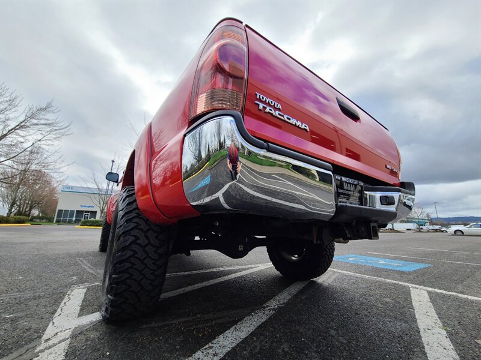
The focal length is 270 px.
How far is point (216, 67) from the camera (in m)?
1.37
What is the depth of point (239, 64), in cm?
139.1
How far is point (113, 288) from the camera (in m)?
1.63
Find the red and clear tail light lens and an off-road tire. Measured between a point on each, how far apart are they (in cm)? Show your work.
Red and clear tail light lens: at (221, 72), depth: about 135.9 cm
Off-road tire: at (133, 263), depth: about 166.4 cm
Offset across the image: about 122.0 cm
Depth offset = 166.4 - 135.9 = 30.5 cm
Distance = sqrt(offset across the image^2 + depth offset^2) = sqrt(122.0^2 + 30.5^2) = 125.8 cm
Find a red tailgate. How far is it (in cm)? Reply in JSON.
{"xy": [314, 114], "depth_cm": 168.2}
